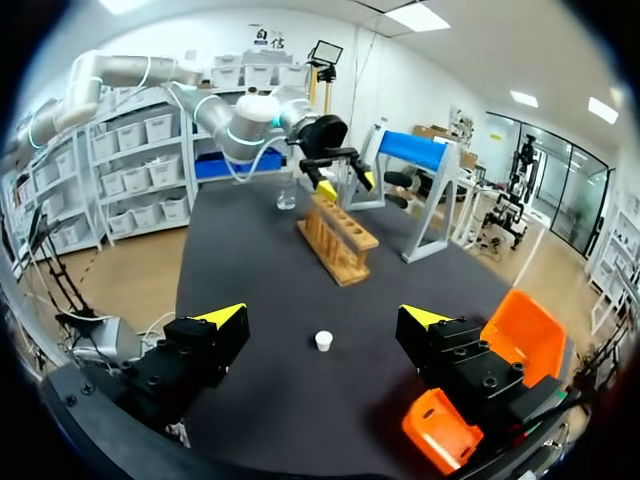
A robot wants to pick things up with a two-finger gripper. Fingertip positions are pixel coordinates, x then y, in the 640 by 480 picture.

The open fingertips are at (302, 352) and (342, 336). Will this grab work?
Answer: Yes

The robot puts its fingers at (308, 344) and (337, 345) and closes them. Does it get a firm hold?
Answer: Yes

